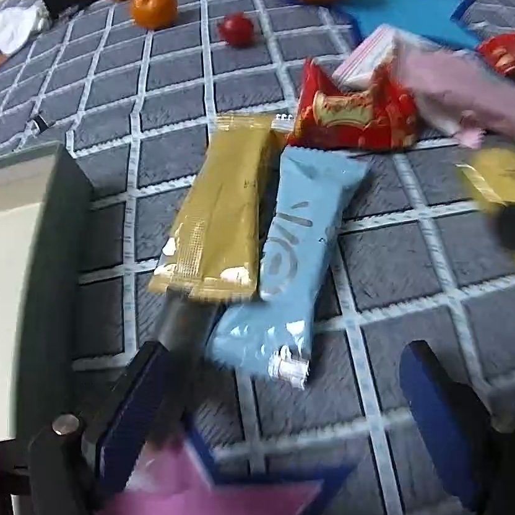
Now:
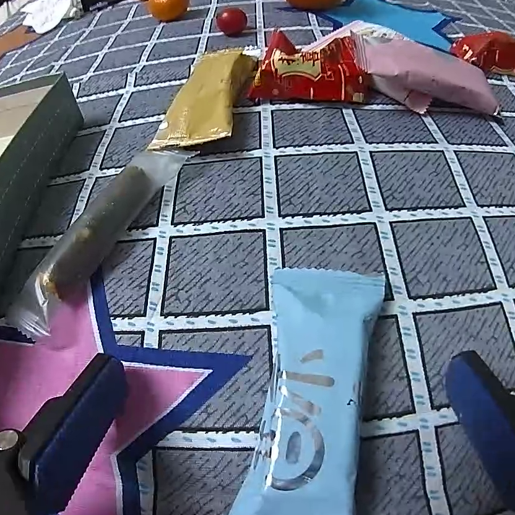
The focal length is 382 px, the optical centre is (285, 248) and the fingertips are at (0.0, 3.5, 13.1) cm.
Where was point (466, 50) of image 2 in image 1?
[500, 54]
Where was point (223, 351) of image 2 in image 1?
[330, 465]
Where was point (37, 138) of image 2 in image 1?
[59, 239]
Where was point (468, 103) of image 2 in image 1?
[511, 132]
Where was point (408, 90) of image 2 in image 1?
[450, 115]
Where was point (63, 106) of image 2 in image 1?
[70, 182]
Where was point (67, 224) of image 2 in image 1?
[121, 340]
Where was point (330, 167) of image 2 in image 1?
[396, 242]
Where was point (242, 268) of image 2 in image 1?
[330, 375]
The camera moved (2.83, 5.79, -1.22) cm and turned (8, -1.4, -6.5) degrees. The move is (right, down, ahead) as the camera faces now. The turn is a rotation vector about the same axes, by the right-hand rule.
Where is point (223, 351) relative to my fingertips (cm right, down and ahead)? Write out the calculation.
In image 1: (330, 465)
Lens distortion: too large to triangulate
Depth by eye: about 11.6 cm
Right of the camera = (x - centre x) * depth / focal length = (223 - 285) * 11.6 / 382 = -1.9 cm
Down from the camera = (y - centre y) * depth / focal length = (351 - 248) * 11.6 / 382 = 3.1 cm
From the fingertips = (right, down, depth) - fingertips = (-1.9, 3.1, 11.6) - (0.0, 3.5, 13.1) = (-1.9, -0.4, -1.5) cm
Between the fingers? yes
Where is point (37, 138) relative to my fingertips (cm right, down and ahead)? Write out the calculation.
In image 1: (59, 239)
Lens distortion: too large to triangulate
Depth by eye: about 14.8 cm
Right of the camera: about -11.8 cm
Down from the camera: about -5.3 cm
From the fingertips = (right, down, depth) - fingertips = (-11.8, -5.3, 14.8) - (0.0, 3.5, 13.1) = (-11.8, -8.8, 1.7) cm
Between the fingers? no
